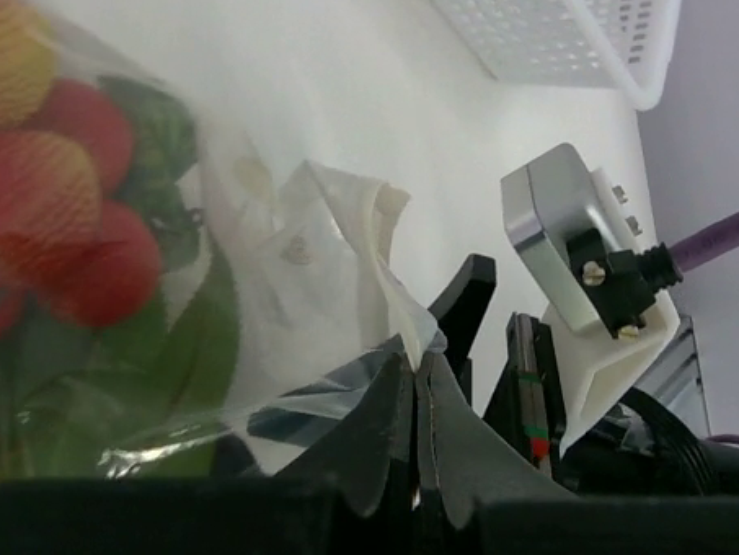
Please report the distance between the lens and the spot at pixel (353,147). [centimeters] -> 35 centimetres
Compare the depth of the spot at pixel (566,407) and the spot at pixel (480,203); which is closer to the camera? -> The spot at pixel (566,407)
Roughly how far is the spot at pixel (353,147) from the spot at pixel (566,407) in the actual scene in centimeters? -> 22 centimetres
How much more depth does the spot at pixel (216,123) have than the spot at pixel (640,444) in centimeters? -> 8 centimetres
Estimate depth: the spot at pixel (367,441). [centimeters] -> 9 centimetres
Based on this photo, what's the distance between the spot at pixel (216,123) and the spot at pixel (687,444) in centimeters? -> 23 centimetres
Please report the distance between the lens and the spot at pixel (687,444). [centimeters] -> 21 centimetres
